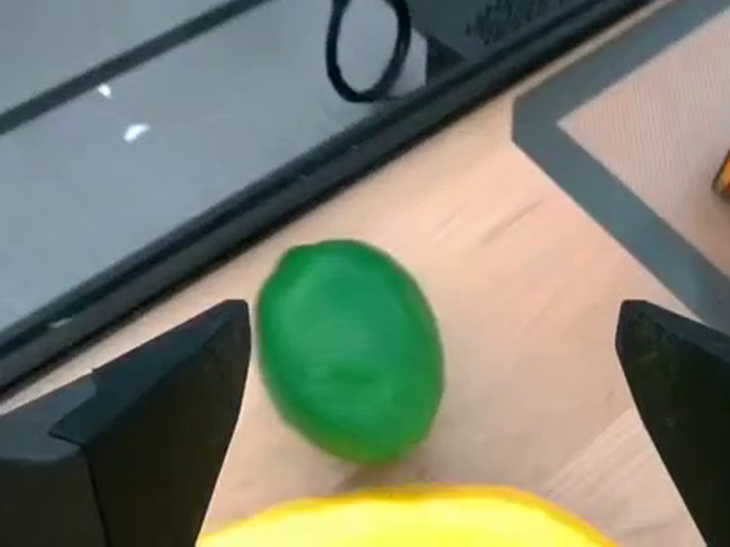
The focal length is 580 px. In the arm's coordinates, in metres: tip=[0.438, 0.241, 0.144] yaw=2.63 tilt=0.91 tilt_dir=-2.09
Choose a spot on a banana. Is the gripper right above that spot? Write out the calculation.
Banana: pixel (409, 520)
Going straight down, the gripper lands at: (406, 449)
Offset right in the picture ≈ 0.001 m
Offset up in the picture ≈ -0.021 m
Picture right, in the arm's axes = (cos(yaw), sin(yaw)) = (cos(2.63), sin(2.63)) = (-0.872, 0.490)
Picture up, in the arm's axes = (-sin(yaw), cos(yaw)) = (-0.490, -0.872)
Move = offset right × picture right + offset up × picture up = 0.001 × (-0.872, 0.490) + (-0.021) × (-0.490, -0.872) = (0.009, 0.019) m
Goal = tip + move = (0.438, 0.241) + (0.009, 0.019) = (0.447, 0.260) m
Length of the move = √(0.009² + 0.019²) = 0.021 m
Lined up (within 0.02 m)? 0.021 ≥ 0.02, so no
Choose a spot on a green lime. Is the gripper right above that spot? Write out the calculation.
Green lime: pixel (352, 350)
Going straight down, the gripper lands at: (406, 449)
Offset right in the picture ≈ -0.017 m
Offset up in the picture ≈ 0.027 m
Picture right, in the arm's axes = (cos(yaw), sin(yaw)) = (cos(2.63), sin(2.63)) = (-0.872, 0.490)
Picture up, in the arm's axes = (-sin(yaw), cos(yaw)) = (-0.490, -0.872)
Move = offset right × picture right + offset up × picture up = -0.017 × (-0.872, 0.490) + 0.027 × (-0.490, -0.872) = (0.002, -0.032) m
Goal = tip + move = (0.438, 0.241) + (0.002, -0.032) = (0.440, 0.209) m
Length of the move = √(0.002² + (-0.032)²) = 0.032 m
Lined up (within 0.02 m)? 0.032 ≥ 0.02, so no
